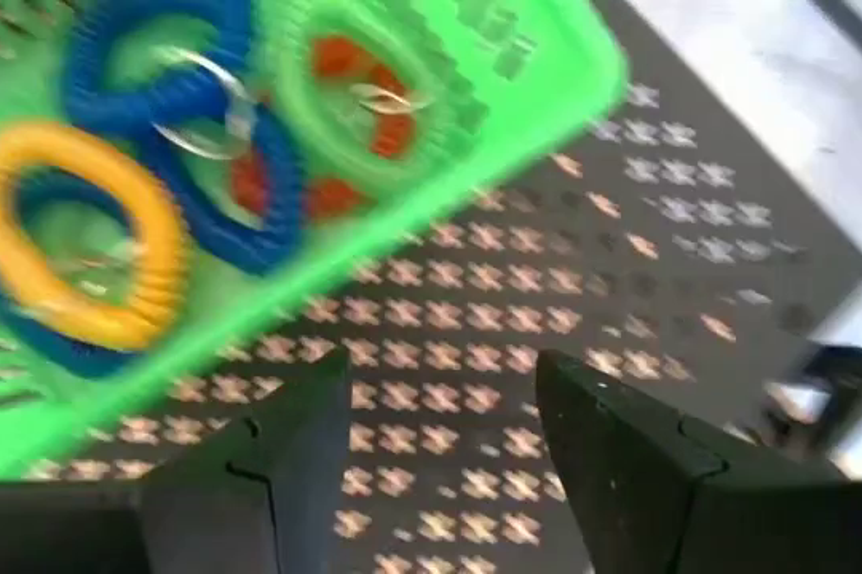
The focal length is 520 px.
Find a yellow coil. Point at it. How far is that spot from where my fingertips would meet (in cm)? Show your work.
Where the fingertips would meet: at (451, 373), depth ~ 10.9 cm
Yellow coil: at (122, 327), depth ~ 11.8 cm
Ahead = object depth - fingertip depth = 11.8 - 10.9 = 0.9 cm
Right of the fingertips ~ -7.4 cm
Down from the fingertips ~ -0.9 cm
Total distance = sqrt(ahead**2 + right**2 + down**2) = sqrt(0.9**2 + (-7.4)**2 + (-0.9)**2) = 7.5 cm
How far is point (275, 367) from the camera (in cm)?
14.1
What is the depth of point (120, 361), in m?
0.123
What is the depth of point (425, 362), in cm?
14.4
